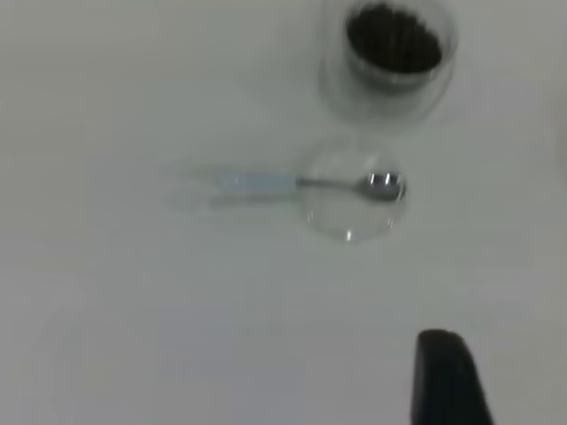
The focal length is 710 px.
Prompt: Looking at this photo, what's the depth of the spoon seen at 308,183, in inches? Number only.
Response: 21.7

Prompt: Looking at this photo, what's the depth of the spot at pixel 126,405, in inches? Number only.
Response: 18.8

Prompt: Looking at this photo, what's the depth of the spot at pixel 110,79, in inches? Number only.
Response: 22.7

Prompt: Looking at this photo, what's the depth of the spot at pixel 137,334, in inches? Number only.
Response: 19.5

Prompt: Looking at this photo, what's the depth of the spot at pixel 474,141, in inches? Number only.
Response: 22.7

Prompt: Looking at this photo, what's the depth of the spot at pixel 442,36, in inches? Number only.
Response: 20.8

